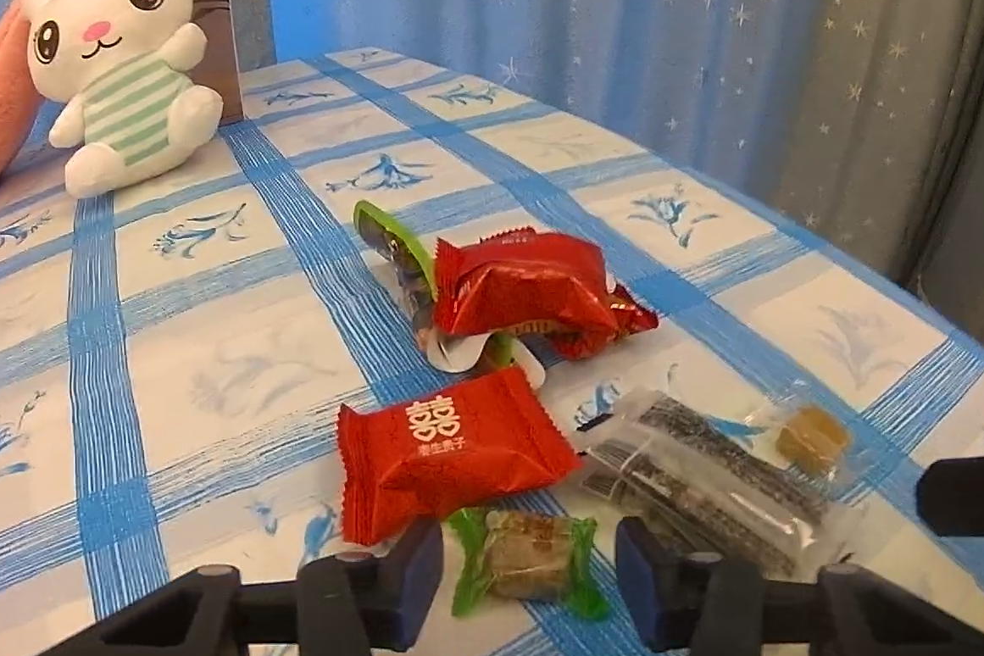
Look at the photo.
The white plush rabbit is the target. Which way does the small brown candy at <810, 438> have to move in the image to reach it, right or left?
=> left
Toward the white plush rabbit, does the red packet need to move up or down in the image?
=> up
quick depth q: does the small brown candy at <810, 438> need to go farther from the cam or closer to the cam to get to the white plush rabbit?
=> farther
